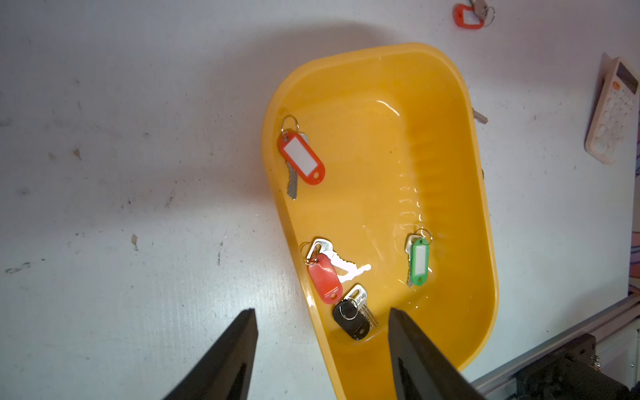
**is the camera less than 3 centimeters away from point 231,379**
No

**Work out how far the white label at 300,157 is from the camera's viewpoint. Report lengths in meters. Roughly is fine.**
About 0.19 meters

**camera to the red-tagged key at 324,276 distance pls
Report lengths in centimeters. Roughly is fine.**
About 20 centimeters

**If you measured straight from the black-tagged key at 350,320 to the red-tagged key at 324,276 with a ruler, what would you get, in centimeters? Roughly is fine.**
About 5 centimeters

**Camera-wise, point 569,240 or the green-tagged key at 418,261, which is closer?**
The green-tagged key at 418,261

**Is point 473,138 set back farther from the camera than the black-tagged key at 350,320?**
No

